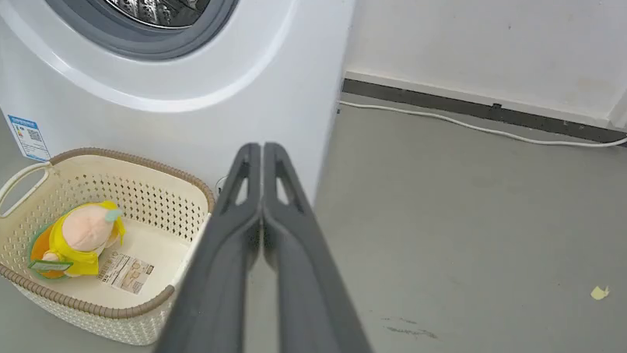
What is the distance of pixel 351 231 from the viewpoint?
764mm

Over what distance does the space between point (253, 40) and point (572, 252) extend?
716mm

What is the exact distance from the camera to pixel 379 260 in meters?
0.73

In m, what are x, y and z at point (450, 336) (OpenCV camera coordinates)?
(0.205, 0.242, 0.651)

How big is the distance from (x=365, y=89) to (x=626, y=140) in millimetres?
622

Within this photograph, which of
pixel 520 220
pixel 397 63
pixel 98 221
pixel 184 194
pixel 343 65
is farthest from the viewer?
pixel 397 63

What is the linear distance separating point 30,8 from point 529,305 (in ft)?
3.03

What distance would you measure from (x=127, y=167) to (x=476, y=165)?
2.494ft

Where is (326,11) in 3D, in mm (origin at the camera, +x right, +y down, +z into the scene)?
(15, -180, 410)

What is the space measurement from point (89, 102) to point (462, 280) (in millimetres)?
698

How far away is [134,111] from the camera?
56.5 centimetres

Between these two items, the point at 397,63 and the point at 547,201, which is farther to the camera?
the point at 397,63

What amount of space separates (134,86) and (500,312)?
0.69 metres

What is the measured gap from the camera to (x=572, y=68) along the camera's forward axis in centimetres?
95.1

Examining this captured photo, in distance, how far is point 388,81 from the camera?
1.05 m

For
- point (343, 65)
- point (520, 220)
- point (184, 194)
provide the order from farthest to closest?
1. point (520, 220)
2. point (184, 194)
3. point (343, 65)

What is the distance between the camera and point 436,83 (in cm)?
103.8

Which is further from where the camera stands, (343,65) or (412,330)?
(412,330)

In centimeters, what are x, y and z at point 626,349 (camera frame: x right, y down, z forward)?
(47.9, 26.4, 67.5)

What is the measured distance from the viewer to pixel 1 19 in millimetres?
492

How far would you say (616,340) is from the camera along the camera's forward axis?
685 mm

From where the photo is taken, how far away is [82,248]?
511 mm

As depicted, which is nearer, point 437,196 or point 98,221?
point 98,221
